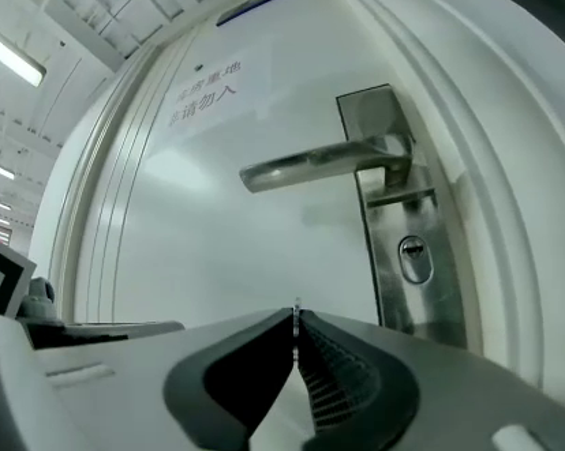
Operator: From this vantage point, how far off is point column 265, row 106? (in millimetres) Tell me briefly.
Robot: Seen from the camera, point column 265, row 106 lies at a depth of 276 millimetres.
Operator: From this vantage point, how far off is point column 250, row 44? (in millimetres) Tell me briefly.
Robot: Seen from the camera, point column 250, row 44 lies at a depth of 364 millimetres.
Operator: From this vantage point, how far off is point column 455, row 188? (in millimetres) Tell me briefly.
Robot: Seen from the camera, point column 455, row 188 lies at a depth of 135 millimetres.
Operator: From this vantage point, how far off is point column 186, row 175? (in millimetres) Tell me briefly.
Robot: Seen from the camera, point column 186, row 175 lies at a depth of 311 millimetres.
